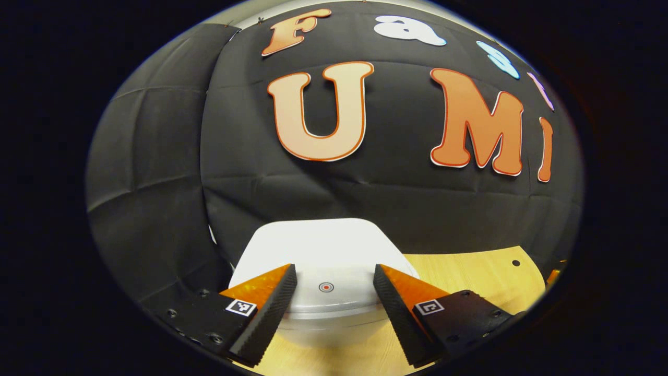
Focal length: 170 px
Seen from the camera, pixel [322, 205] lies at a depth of fifty-eight centimetres.
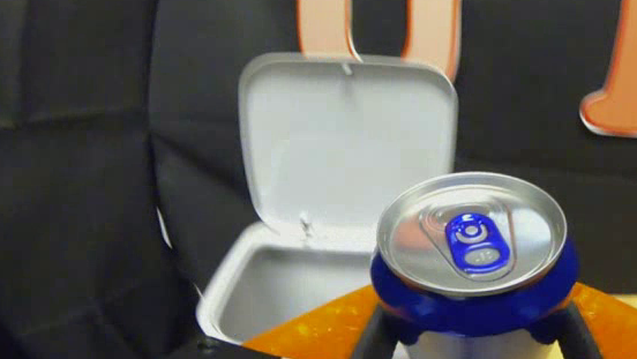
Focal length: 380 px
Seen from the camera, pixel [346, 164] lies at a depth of forty-one centimetres.
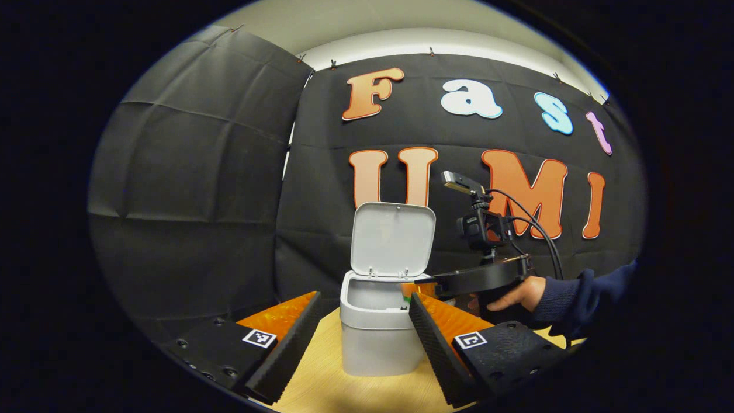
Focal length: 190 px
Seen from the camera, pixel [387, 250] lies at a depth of fifty centimetres.
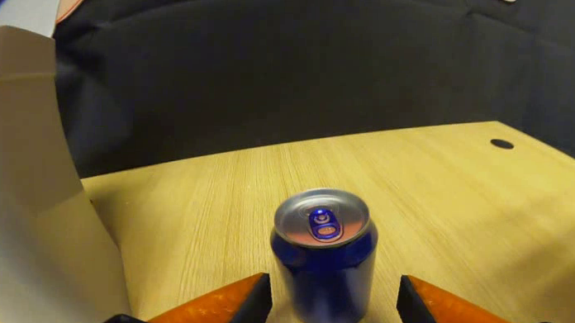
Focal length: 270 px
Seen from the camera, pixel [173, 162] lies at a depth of forty-nine centimetres.
